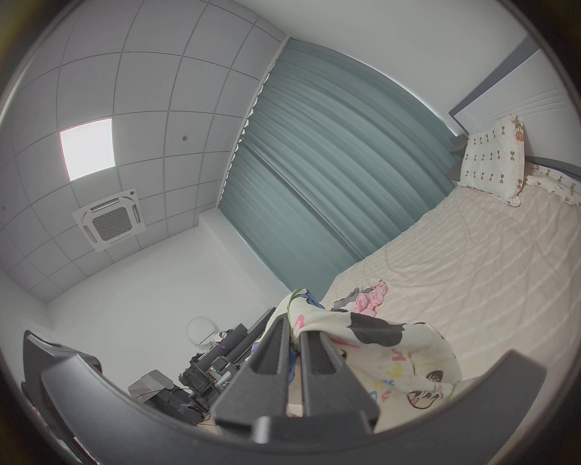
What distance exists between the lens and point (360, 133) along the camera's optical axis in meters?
1.36

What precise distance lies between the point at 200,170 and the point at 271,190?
3.961 feet

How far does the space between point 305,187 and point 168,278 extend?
2.76m

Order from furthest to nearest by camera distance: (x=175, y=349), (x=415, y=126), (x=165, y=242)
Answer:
(x=165, y=242), (x=175, y=349), (x=415, y=126)

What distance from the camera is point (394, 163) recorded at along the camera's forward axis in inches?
50.87

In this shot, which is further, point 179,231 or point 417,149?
point 179,231

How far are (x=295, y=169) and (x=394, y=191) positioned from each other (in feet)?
3.96

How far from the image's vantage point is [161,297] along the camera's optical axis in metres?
2.05

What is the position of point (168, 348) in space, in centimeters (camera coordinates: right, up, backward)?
(-186.3, -177.8, -166.0)

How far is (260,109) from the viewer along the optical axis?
183.6 centimetres

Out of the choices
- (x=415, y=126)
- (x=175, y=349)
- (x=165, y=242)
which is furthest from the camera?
(x=165, y=242)

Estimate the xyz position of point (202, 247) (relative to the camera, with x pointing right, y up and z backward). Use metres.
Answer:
(-1.811, -0.304, -2.963)

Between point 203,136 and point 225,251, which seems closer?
point 203,136

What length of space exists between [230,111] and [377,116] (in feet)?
6.01

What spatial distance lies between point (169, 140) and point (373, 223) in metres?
2.61

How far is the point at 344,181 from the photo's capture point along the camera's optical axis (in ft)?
5.44

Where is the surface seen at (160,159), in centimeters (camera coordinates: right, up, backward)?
(-162.9, 92.2, -150.4)

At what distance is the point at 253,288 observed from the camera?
9.149 ft

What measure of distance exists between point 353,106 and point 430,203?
1.25m

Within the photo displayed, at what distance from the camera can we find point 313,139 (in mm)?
1654

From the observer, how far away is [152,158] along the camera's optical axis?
1.40 metres

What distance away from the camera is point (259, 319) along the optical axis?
2596 mm

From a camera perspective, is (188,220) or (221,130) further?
(188,220)
